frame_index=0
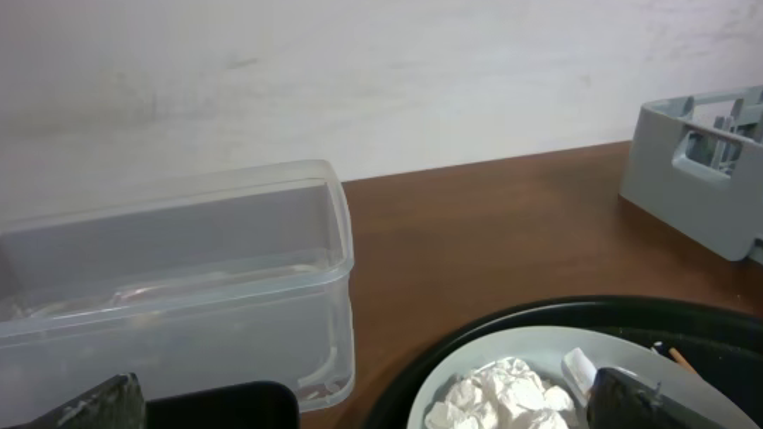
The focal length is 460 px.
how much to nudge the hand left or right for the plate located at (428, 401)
Right 0.036 m
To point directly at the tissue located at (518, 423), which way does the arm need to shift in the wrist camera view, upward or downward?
Down
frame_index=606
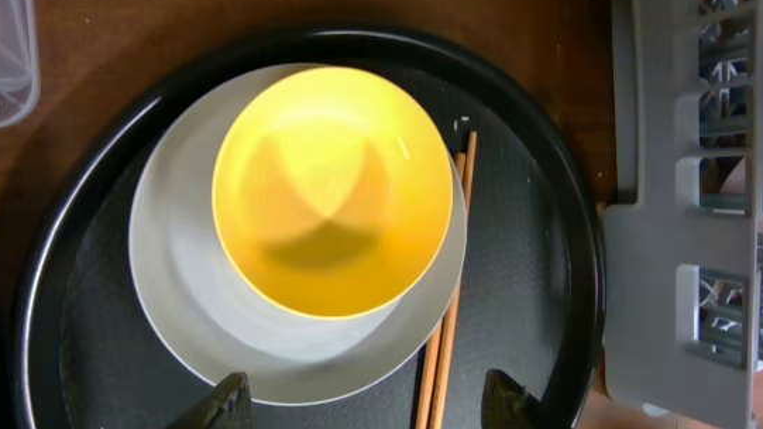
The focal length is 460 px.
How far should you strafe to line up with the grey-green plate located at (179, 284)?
Left 0.100 m
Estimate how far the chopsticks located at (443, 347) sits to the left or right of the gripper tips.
Right 0.050 m
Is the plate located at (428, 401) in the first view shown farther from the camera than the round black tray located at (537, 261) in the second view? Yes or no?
No
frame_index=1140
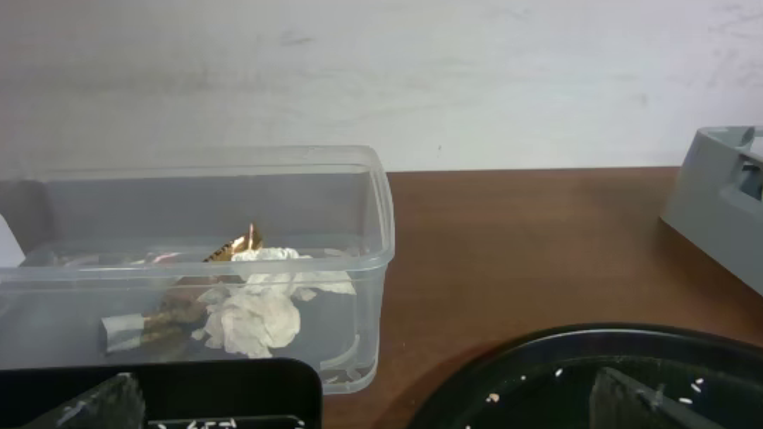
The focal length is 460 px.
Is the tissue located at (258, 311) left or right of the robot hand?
Left
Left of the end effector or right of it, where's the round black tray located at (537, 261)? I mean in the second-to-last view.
Right
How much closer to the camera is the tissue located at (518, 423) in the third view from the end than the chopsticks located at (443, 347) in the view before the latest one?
0.054 m
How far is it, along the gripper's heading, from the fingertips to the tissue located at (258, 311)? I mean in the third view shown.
Around 0.159 m
